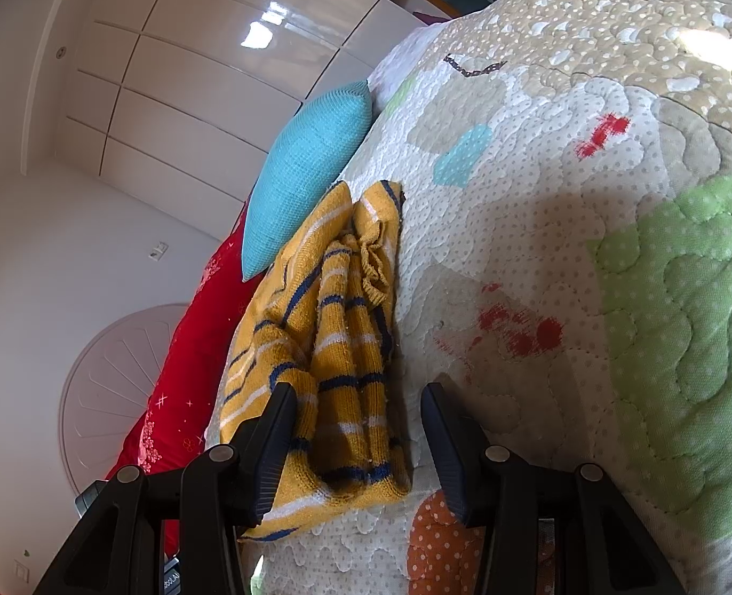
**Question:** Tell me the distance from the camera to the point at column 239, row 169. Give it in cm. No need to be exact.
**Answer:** 202cm

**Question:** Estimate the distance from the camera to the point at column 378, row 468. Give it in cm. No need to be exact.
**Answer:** 11cm

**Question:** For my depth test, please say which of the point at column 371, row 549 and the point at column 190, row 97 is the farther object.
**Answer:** the point at column 190, row 97

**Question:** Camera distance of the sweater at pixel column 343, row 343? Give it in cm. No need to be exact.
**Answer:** 14cm

